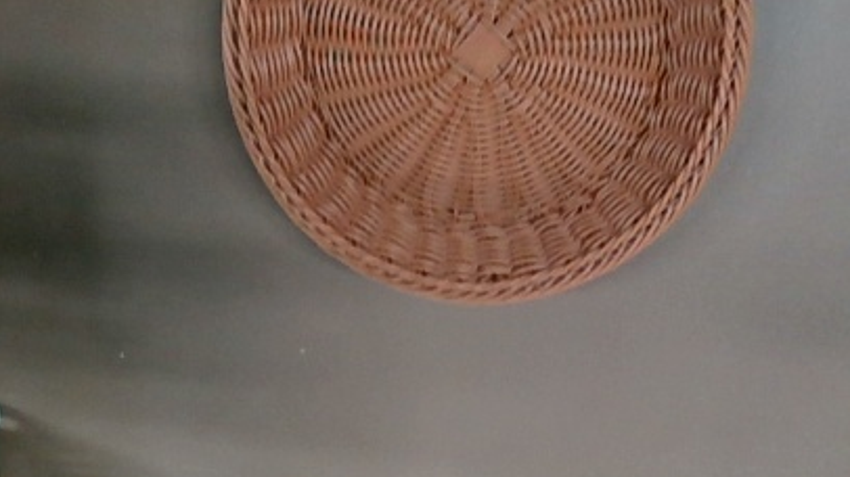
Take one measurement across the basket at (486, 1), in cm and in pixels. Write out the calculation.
Real size ≈ 29.1 cm
Opposite edges: (225, 50), (748, 50)
Size in pixels = 748 − 225 = 523 px
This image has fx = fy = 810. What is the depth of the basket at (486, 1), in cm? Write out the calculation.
Distance = focal length × real size / size in pixels = 810 × 29.1 / 523 = 45.1 cm
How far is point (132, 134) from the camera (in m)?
0.533
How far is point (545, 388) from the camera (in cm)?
59.0
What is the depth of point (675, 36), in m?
0.478
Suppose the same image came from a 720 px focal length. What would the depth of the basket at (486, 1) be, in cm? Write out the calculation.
Distance = focal length × real size / size in pixels = 720 × 29.1 / 523 = 40.1 cm
